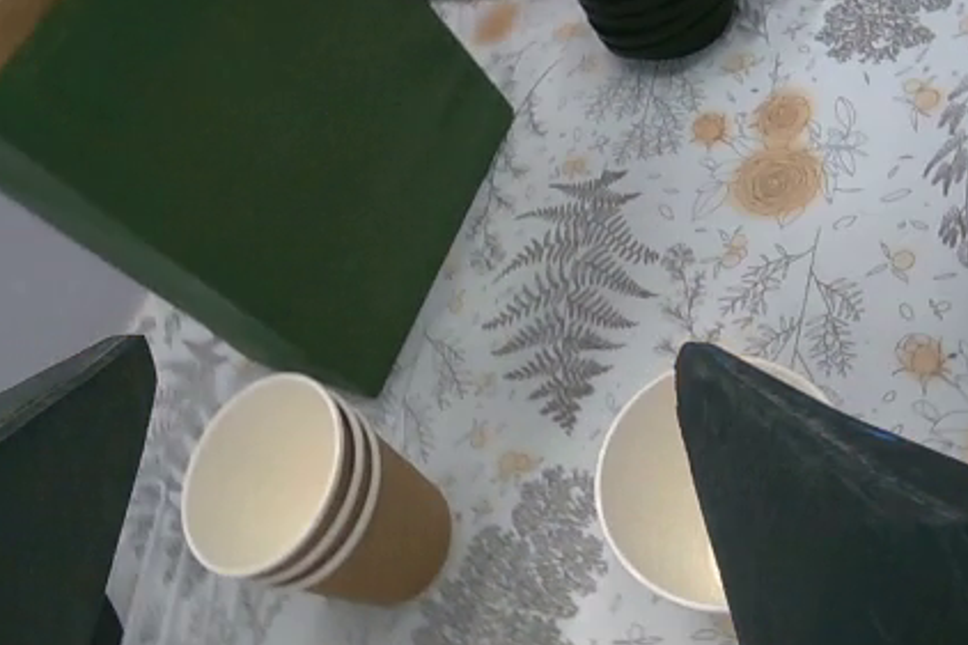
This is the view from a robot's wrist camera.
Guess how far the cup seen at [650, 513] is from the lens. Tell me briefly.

Looks like 0.337 meters.

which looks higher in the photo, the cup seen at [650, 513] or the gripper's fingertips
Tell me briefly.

The gripper's fingertips are higher in the photo.

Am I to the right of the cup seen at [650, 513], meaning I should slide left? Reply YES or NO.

NO.

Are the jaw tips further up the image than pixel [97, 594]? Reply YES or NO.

YES.

